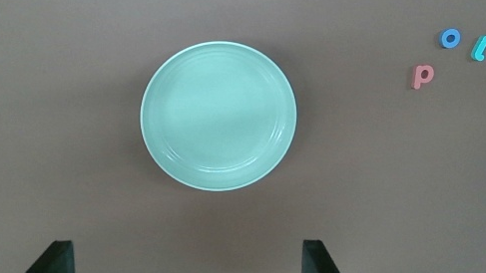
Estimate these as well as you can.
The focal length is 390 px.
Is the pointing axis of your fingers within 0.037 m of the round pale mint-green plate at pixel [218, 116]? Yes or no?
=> yes
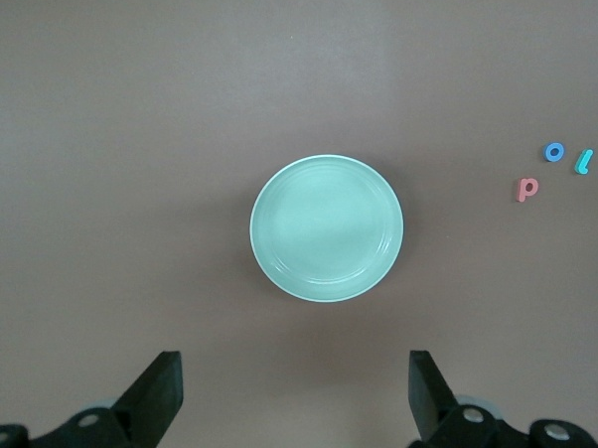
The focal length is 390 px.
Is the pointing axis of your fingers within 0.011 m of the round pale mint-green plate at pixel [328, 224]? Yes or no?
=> no
